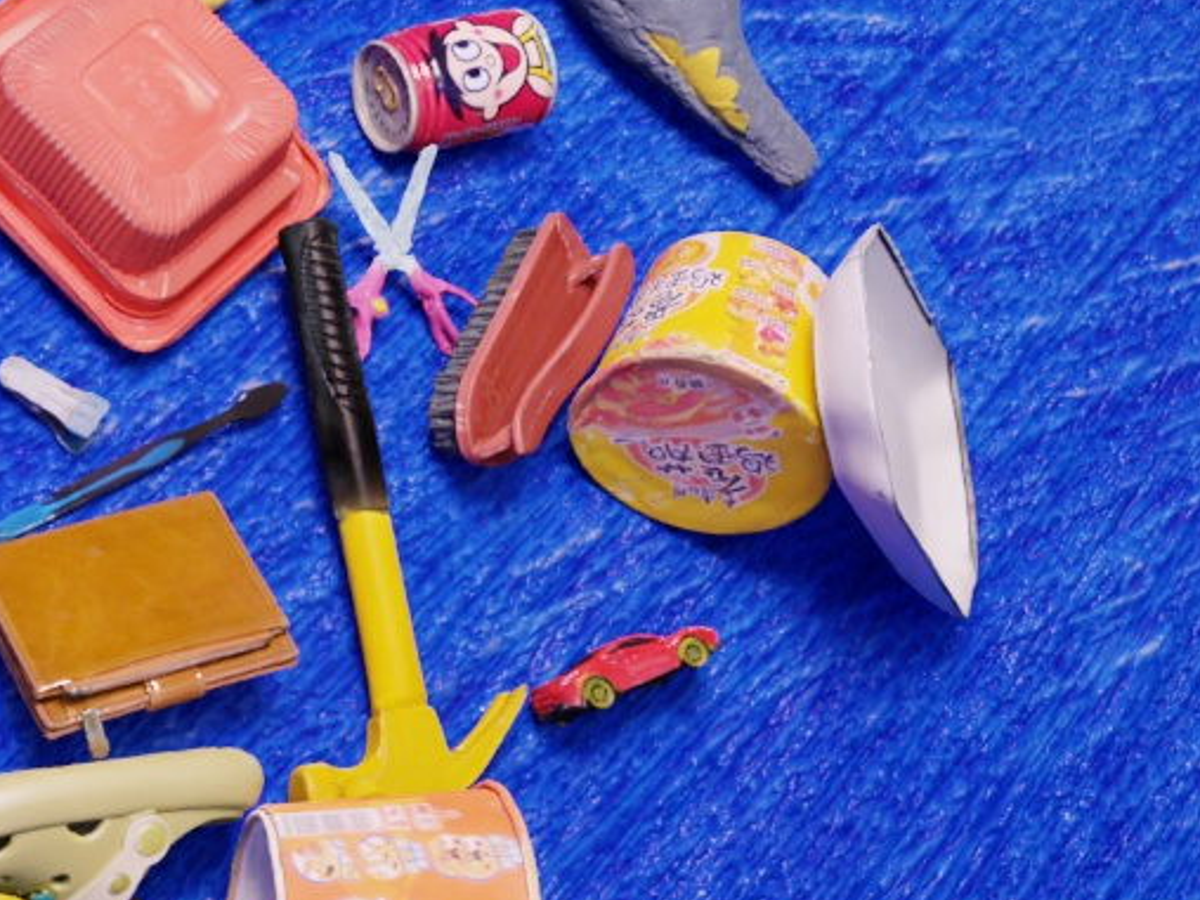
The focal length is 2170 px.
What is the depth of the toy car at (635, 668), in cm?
110.7
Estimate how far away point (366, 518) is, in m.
1.056
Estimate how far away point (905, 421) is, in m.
1.128
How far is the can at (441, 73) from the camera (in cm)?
116.5
